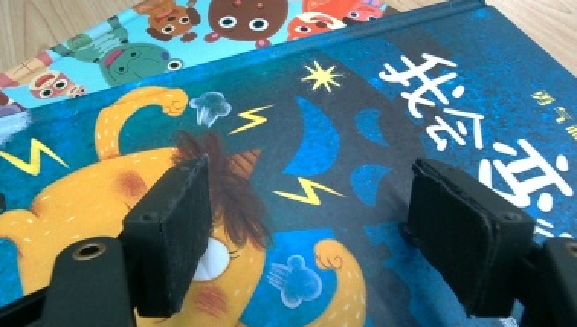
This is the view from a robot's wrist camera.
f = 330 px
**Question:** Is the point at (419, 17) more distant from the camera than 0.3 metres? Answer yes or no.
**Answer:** No

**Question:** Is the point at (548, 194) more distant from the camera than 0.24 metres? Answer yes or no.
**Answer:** No

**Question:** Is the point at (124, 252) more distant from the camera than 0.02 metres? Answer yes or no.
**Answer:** Yes

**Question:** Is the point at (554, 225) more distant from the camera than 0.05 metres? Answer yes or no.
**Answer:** Yes

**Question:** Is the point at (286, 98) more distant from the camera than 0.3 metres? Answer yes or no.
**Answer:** No

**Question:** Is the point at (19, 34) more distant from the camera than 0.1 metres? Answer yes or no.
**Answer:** Yes

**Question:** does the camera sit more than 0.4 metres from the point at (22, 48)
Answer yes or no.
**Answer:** No

